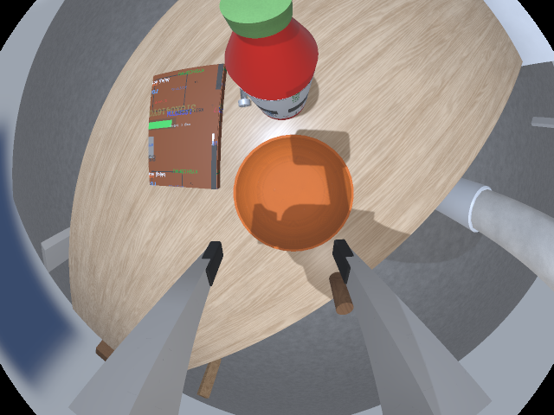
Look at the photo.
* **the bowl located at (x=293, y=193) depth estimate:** 10.2 inches
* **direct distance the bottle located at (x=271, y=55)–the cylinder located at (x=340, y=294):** 10.7 inches
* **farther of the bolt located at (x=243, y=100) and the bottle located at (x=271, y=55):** The bolt
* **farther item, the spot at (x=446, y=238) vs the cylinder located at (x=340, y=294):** The spot at (x=446, y=238)
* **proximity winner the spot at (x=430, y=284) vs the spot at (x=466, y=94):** The spot at (x=466, y=94)
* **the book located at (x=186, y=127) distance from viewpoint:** 9.2 inches
